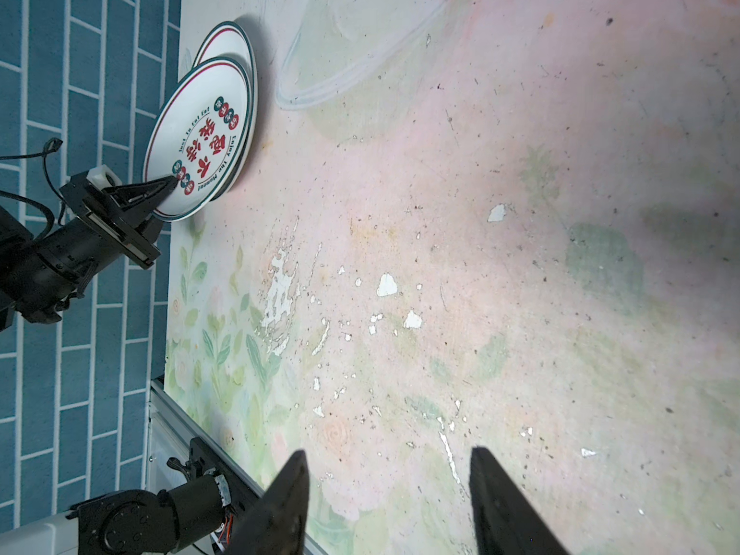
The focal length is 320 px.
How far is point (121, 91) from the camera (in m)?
0.52
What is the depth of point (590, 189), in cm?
17.7
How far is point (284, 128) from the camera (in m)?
0.36
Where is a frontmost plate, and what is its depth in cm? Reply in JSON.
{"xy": [200, 129], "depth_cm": 44.3}
